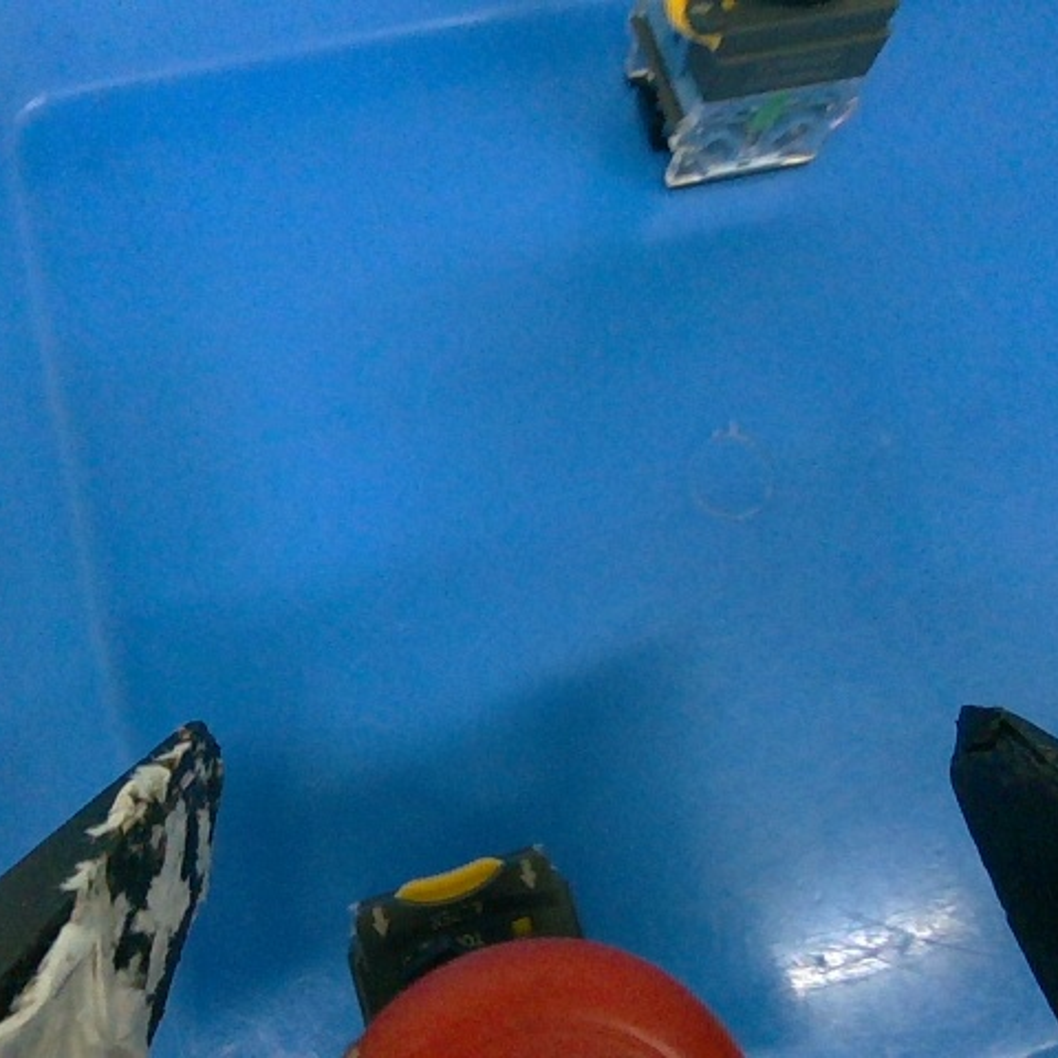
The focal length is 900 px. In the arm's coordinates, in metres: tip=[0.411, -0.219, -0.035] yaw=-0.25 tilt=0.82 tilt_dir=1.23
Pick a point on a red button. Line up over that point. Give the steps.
Red button: pixel (556, 1010)
Going straight down, the gripper lands at: (544, 778)
Offset right in the image ≈ -0.008 m
Offset up in the image ≈ -0.021 m
Image right, in the arm's axes = (cos(yaw), sin(yaw)) = (cos(-0.25), sin(-0.25)) = (0.969, -0.247)
Image up, in the arm's axes = (-sin(yaw), cos(yaw)) = (0.247, 0.969)
Move = offset right · image right + offset up · image up = -0.008 · (0.969, -0.247) + (-0.021) · (0.247, 0.969) = (-0.013, -0.018) m
Goal = tip + move = (0.411, -0.219) + (-0.013, -0.018) = (0.398, -0.237) m
Distance to move = √((-0.013)² + (-0.018)²) = 0.022 m
Already lined up (within 0.02 m)? 0.022 ≥ 0.02, so no
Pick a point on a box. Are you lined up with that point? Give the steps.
Box: pixel (342, 439)
Going straight down, the gripper lands at: (544, 778)
Offset right in the image ≈ -0.034 m
Offset up in the image ≈ 0.059 m
Image right, in the arm's axes = (cos(yaw), sin(yaw)) = (cos(-0.25), sin(-0.25)) = (0.969, -0.247)
Image up, in the arm's axes = (-sin(yaw), cos(yaw)) = (0.247, 0.969)
Move = offset right · image right + offset up · image up = -0.034 · (0.969, -0.247) + 0.059 · (0.247, 0.969) = (-0.018, 0.066) m
Goal = tip + move = (0.411, -0.219) + (-0.018, 0.066) = (0.393, -0.153) m
Distance to move = √((-0.018)² + 0.066²) = 0.068 m
Lined up (within 0.02 m)? 0.068 ≥ 0.02, so no
